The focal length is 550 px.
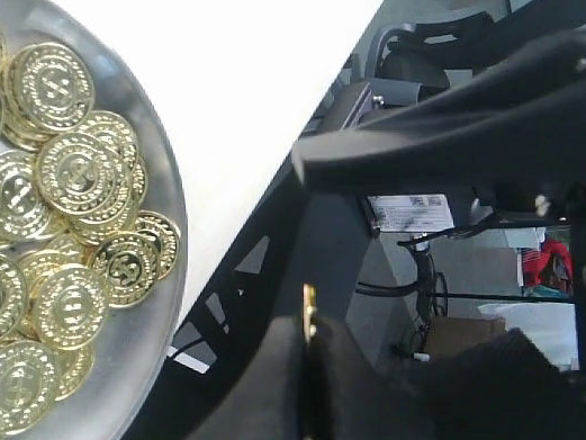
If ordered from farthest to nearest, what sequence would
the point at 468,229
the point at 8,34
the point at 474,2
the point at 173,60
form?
the point at 474,2, the point at 468,229, the point at 173,60, the point at 8,34

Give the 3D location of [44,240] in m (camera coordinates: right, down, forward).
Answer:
(-0.100, 0.008, 0.229)

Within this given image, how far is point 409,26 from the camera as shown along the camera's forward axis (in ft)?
5.551

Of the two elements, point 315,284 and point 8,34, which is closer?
point 8,34

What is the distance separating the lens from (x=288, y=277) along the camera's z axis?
415mm

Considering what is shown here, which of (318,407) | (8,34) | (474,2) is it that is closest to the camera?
(318,407)

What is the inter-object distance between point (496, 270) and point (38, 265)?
143.85 inches

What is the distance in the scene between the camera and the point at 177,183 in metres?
0.275

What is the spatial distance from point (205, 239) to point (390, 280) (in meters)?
2.295

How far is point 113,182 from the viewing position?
0.247 metres

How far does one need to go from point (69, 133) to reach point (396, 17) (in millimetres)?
2454

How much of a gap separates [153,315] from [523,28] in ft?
5.107

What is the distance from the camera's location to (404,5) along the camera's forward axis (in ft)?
8.329

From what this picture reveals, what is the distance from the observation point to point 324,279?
1.441 ft

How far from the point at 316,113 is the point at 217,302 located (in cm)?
17.1

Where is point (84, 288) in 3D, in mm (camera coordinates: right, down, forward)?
(-88, 29, 238)

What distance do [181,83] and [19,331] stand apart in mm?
149

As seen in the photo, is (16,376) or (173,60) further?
(173,60)

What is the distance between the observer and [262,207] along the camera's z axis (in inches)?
16.26

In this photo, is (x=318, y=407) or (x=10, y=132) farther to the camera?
(x=10, y=132)

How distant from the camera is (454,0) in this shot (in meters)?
3.192

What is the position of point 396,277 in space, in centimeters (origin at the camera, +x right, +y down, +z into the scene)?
(48.9, 27.1, 260.6)

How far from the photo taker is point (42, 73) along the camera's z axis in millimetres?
220
